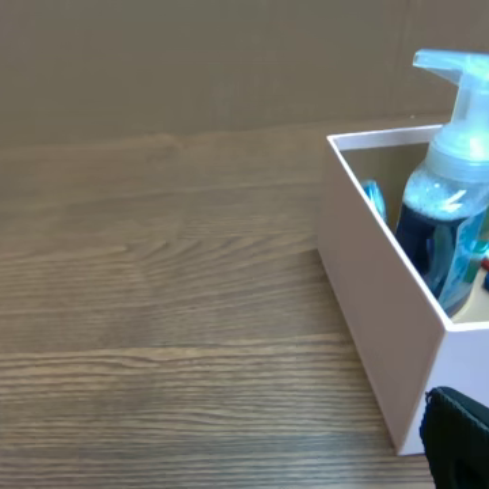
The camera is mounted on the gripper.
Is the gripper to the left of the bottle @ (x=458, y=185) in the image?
yes
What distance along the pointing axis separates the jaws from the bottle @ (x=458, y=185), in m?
0.163
